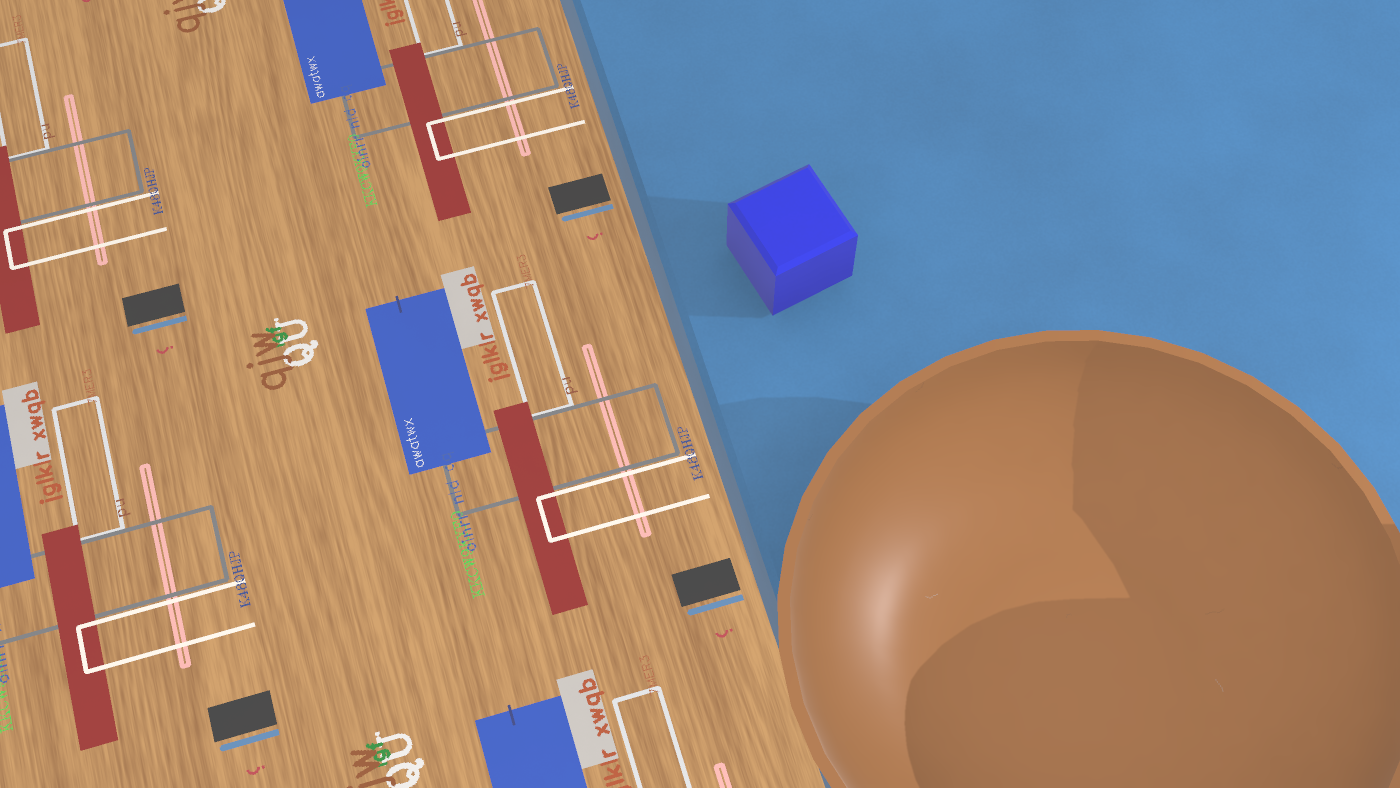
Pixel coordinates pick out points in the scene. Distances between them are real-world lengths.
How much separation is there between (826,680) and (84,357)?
36.14 inches

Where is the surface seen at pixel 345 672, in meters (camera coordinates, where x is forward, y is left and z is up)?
(1.208, 0.212, -0.166)

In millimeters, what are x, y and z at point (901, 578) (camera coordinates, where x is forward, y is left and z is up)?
(514, -51, -47)

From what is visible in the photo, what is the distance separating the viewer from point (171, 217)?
134.2cm

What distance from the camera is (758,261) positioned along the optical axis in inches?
21.29

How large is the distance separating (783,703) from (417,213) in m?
0.411

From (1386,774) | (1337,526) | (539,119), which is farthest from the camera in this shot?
(539,119)

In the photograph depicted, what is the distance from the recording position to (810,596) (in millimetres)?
493

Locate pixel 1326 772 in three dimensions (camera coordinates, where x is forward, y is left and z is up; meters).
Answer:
(0.482, -0.149, -0.090)

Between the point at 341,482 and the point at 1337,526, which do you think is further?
the point at 341,482

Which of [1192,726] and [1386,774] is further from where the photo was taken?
[1192,726]

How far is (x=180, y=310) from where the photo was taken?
1312 mm

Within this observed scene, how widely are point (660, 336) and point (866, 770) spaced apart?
0.835m

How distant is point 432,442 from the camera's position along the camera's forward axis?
4.175 ft

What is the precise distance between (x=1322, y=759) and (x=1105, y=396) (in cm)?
10.4

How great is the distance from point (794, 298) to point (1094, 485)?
0.095 meters

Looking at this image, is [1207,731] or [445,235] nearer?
[1207,731]

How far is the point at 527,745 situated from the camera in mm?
1190

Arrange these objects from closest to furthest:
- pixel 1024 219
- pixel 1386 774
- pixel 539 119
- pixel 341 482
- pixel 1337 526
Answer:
1. pixel 1386 774
2. pixel 1337 526
3. pixel 1024 219
4. pixel 341 482
5. pixel 539 119

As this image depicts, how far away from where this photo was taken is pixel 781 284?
0.539 metres

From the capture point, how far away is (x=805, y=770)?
46.60 inches

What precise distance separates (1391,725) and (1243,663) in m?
0.044

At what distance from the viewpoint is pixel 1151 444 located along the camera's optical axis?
1.712 ft
